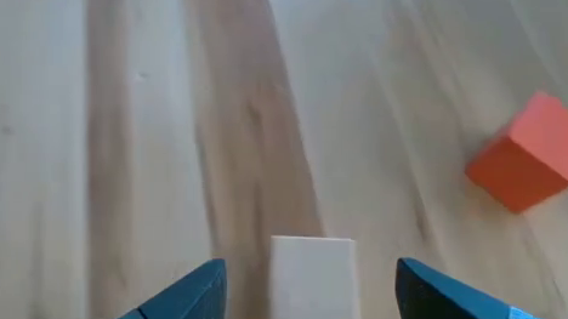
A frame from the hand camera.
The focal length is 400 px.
> From the camera's viewpoint, would 'go right of the plain wood cube at pixel (312, 280)' be a good hint for finding the red cube at pixel (534, 151)? Answer in JSON.
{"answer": "yes"}
> If a reach ended at the plain wood cube at pixel (312, 280) instead of the red cube at pixel (534, 151), which way must the arm go to fix it, right or left? Answer in JSON.
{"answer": "right"}
> If this image loads line by line from the top down, which of the plain wood cube at pixel (312, 280) or the red cube at pixel (534, 151) appears on screen first? Answer in JSON.
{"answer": "the red cube"}
